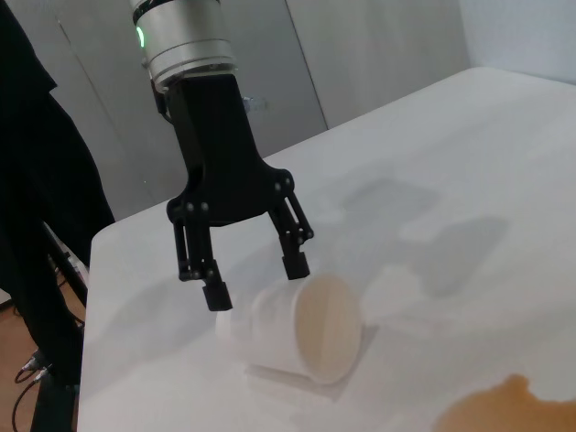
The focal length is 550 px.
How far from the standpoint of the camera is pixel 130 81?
1870 millimetres

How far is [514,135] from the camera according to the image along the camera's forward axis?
606 mm

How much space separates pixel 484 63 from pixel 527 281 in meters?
0.499

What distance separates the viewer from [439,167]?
0.599 m

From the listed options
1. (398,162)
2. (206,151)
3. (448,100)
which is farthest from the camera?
(448,100)

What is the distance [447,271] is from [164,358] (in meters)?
0.242

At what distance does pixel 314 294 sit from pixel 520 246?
189mm

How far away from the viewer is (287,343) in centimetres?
34.4

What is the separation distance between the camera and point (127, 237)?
0.702 metres

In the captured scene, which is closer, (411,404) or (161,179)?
(411,404)

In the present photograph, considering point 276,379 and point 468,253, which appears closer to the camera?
point 276,379

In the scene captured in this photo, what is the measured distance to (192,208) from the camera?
1.093ft

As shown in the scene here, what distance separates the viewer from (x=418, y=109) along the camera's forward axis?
767mm

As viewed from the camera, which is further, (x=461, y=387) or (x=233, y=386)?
(x=233, y=386)

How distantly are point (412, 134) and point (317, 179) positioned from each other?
137 millimetres

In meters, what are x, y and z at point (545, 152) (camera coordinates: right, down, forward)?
(0.256, -0.063, 0.554)

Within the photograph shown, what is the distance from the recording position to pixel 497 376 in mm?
339

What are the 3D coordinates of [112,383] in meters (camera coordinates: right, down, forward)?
(-0.142, 0.136, 0.455)

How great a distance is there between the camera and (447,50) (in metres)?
1.163

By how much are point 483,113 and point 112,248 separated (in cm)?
48.5

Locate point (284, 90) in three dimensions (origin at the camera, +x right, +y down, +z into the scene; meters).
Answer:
(-0.013, -0.460, 2.027)

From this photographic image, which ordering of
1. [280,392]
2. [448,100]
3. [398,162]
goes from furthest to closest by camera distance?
[448,100]
[398,162]
[280,392]

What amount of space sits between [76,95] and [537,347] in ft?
5.908
